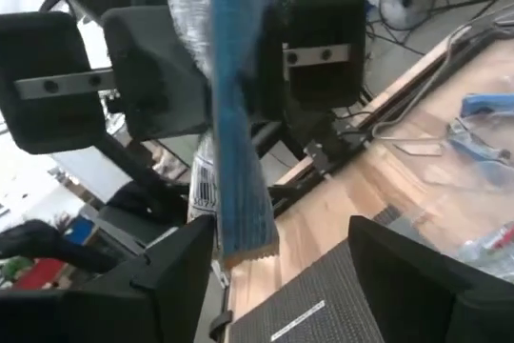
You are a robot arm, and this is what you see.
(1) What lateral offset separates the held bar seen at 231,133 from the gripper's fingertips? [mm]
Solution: left 17mm
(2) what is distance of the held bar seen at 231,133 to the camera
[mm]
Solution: 96mm
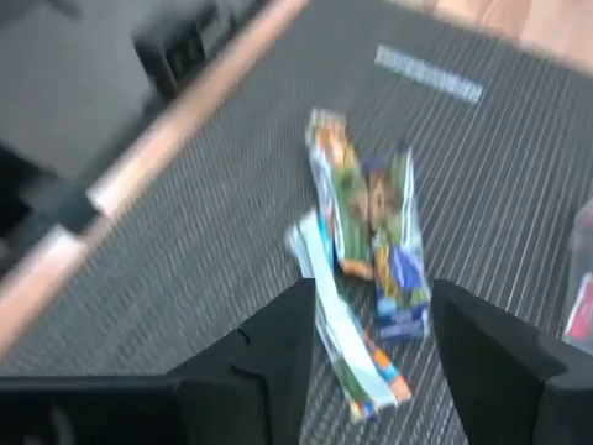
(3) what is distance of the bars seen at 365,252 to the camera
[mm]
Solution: 260mm
